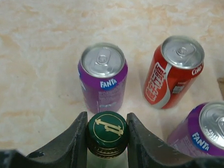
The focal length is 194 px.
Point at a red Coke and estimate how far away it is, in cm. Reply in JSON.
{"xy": [174, 70], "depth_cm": 23.6}
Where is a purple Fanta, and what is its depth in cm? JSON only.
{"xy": [102, 75], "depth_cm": 22.8}
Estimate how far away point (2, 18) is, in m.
0.434
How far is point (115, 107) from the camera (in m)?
0.296
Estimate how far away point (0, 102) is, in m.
0.334
